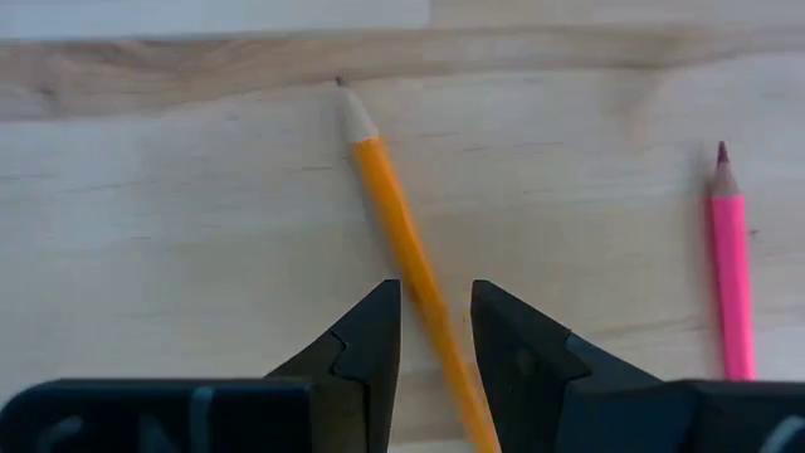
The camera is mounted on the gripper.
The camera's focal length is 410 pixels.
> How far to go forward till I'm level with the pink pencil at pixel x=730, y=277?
The forward offset of the pink pencil at pixel x=730, y=277 from the gripper's fingertips along the gripper's pointing direction is 0.019 meters.
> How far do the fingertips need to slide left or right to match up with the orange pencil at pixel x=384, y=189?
The left/right displacement of the orange pencil at pixel x=384, y=189 relative to the tool tip is 0.015 meters to the left.
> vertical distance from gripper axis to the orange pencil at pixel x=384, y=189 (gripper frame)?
In the gripper frame, the vertical correction needed to align with the orange pencil at pixel x=384, y=189 is 0.030 meters up.
